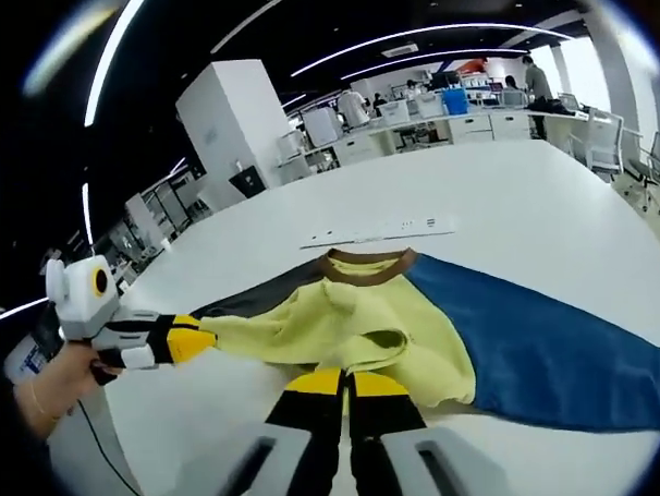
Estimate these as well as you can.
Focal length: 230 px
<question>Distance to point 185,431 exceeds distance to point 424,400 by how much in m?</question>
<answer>0.049 m</answer>
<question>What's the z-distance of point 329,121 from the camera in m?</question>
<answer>2.071 m</answer>
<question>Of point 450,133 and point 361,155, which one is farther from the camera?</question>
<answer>Point 361,155</answer>
